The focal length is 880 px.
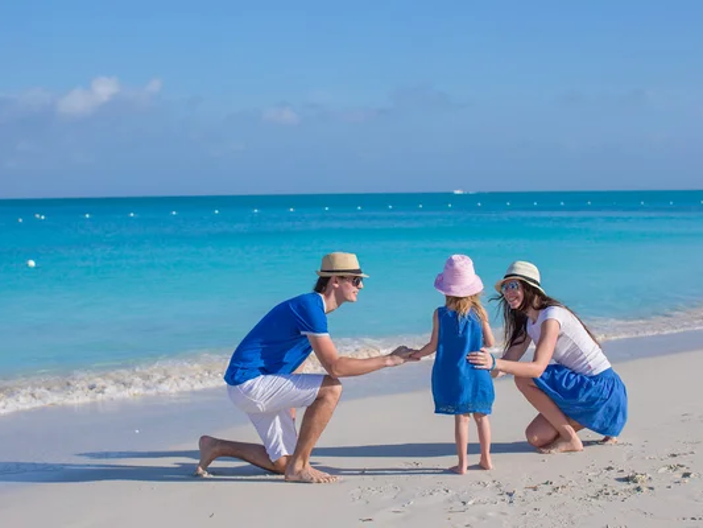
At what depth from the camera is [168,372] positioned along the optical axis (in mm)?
8628

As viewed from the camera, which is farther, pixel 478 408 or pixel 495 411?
pixel 495 411

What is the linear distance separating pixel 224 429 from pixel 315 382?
174 cm

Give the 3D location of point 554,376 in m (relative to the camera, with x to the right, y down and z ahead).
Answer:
(1.18, 0.65, 5.09)

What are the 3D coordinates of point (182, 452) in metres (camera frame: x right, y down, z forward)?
(-1.06, 1.18, 5.55)

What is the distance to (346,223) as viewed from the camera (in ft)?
171

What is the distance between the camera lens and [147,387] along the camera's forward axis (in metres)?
7.85

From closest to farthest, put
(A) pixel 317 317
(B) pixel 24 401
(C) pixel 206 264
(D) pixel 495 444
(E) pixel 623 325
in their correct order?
(A) pixel 317 317, (D) pixel 495 444, (B) pixel 24 401, (E) pixel 623 325, (C) pixel 206 264

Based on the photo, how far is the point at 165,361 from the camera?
935 centimetres

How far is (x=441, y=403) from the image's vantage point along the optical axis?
468 centimetres

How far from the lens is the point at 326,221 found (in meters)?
56.2

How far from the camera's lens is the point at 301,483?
466 cm

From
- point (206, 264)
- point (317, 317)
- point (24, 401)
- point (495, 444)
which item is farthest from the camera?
point (206, 264)

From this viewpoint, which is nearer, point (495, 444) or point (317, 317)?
point (317, 317)

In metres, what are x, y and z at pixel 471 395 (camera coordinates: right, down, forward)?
(0.63, 0.69, 4.61)

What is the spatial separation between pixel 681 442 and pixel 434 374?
160 centimetres

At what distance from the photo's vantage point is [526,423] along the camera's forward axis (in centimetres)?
592

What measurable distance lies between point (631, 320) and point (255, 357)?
8.27 metres

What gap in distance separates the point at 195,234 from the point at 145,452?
35193 millimetres

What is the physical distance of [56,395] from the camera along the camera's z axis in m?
7.60

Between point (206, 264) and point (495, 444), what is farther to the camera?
point (206, 264)

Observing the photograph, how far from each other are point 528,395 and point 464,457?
0.68 metres

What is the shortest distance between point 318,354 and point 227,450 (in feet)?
2.70
